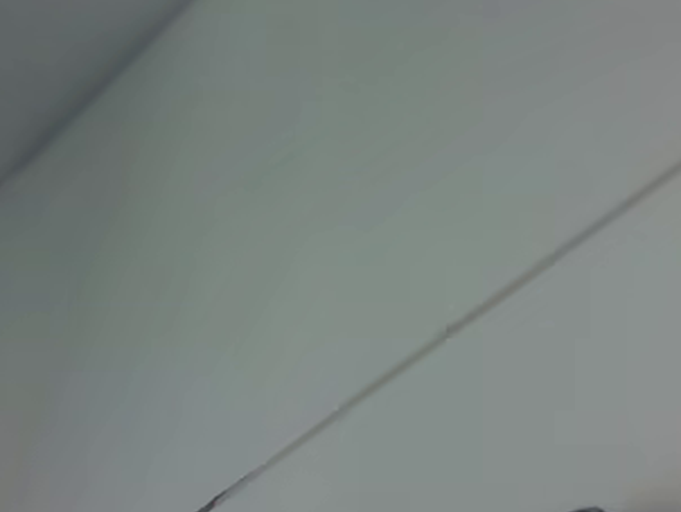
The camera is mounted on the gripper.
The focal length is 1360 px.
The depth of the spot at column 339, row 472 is 428 mm.
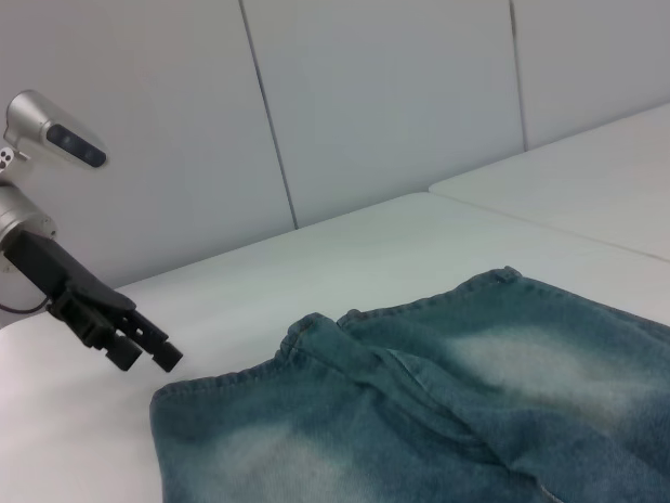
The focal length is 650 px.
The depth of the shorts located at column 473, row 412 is 389 mm.
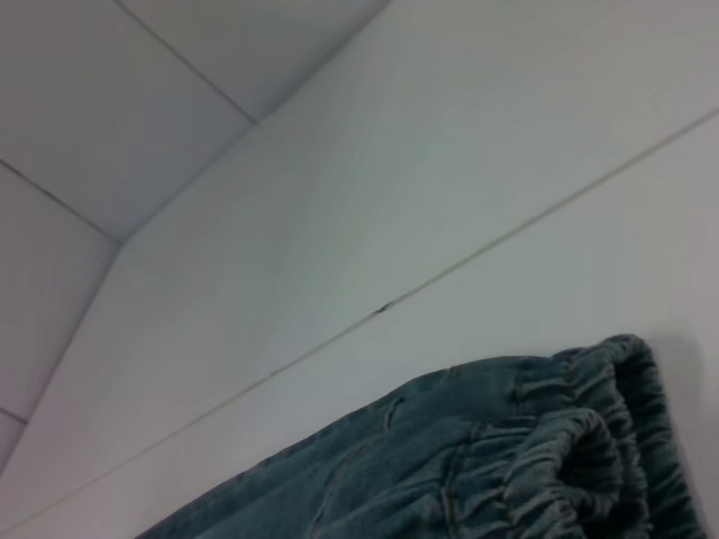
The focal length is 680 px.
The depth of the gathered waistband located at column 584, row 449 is 219 mm.
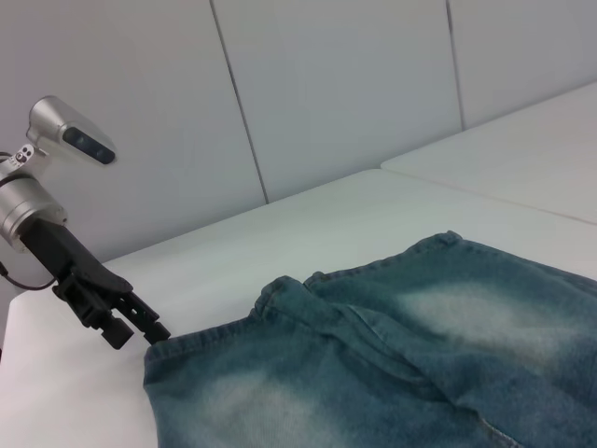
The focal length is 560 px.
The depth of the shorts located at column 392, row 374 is 401 mm.
